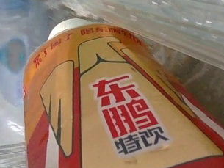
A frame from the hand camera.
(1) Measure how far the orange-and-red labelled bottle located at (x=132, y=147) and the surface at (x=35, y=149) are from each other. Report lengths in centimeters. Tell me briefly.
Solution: Roughly 2.9 cm.
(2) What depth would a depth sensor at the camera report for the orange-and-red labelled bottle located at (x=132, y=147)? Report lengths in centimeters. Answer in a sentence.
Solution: The orange-and-red labelled bottle located at (x=132, y=147) sits about 6.7 cm away.
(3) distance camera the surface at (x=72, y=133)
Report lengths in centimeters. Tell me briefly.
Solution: Estimated at 7.4 cm.
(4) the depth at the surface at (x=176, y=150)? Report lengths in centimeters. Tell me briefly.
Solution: Around 6.5 cm.
